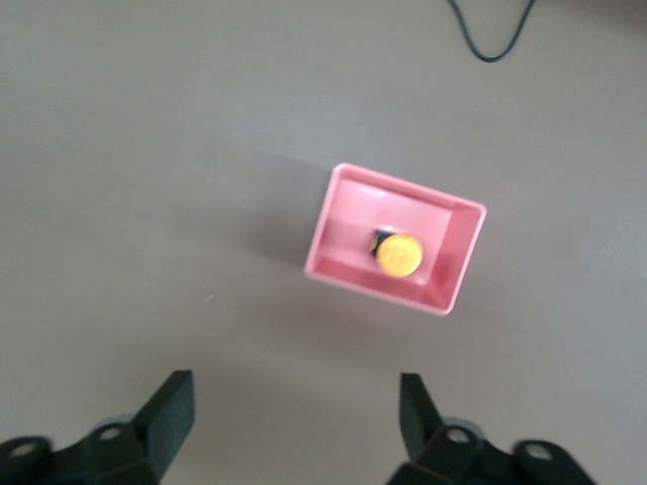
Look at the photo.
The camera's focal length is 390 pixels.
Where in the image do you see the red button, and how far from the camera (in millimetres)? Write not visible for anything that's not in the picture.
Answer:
not visible
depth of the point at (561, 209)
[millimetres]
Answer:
426
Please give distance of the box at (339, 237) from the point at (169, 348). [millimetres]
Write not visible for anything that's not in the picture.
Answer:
237
